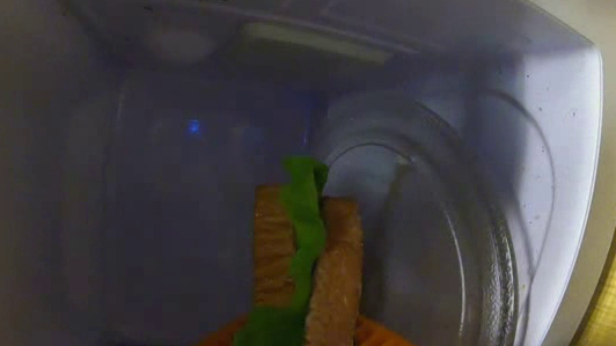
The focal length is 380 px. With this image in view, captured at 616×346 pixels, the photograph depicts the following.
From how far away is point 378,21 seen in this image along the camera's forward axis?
0.107 meters

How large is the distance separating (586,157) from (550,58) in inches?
1.59

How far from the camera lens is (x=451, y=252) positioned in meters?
0.147

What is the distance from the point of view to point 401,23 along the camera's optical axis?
105mm

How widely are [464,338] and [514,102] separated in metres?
0.111

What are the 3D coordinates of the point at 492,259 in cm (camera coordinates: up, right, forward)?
(-3.9, 7.2, 12.8)

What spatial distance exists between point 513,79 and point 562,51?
0.086ft

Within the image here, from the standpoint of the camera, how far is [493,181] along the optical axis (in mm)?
131

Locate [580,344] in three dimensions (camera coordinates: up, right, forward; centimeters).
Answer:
(-9.3, 13.0, 12.0)

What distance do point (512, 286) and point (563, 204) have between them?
0.133 feet

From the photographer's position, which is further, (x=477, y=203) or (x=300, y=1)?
(x=477, y=203)

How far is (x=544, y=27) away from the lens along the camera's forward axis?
80 millimetres

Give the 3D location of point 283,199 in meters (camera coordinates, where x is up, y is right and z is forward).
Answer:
(-0.010, -0.008, 0.125)

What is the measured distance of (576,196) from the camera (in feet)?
0.329

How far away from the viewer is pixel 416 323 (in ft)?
0.529

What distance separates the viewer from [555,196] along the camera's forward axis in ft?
0.354

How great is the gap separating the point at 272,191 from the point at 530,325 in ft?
0.378

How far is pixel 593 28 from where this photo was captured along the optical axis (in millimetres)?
81
